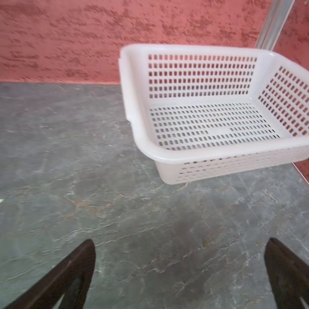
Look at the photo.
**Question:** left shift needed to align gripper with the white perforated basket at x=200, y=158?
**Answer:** Nope.

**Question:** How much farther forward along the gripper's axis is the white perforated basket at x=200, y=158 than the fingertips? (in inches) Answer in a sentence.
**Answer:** The white perforated basket at x=200, y=158 lies ahead of the gripper tips, along the gripper axis, by 3.1 in.

